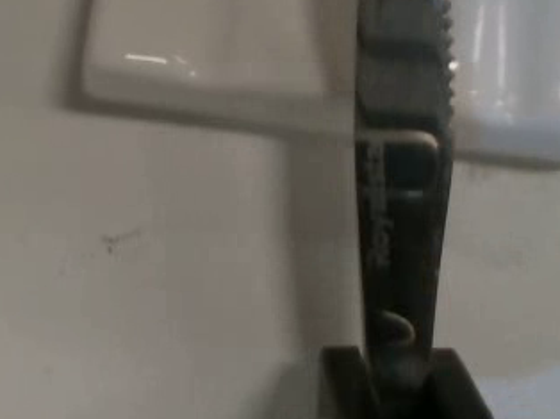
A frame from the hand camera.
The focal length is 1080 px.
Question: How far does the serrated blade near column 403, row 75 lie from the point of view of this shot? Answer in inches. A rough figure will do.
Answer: 7

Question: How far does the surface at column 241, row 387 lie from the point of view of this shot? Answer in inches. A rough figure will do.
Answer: 8

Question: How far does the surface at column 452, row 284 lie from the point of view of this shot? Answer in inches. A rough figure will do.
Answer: 8

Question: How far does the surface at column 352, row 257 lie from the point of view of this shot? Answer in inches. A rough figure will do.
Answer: 8

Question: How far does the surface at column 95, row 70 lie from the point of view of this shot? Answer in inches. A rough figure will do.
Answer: 8

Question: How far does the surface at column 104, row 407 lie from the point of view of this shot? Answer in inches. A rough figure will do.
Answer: 8

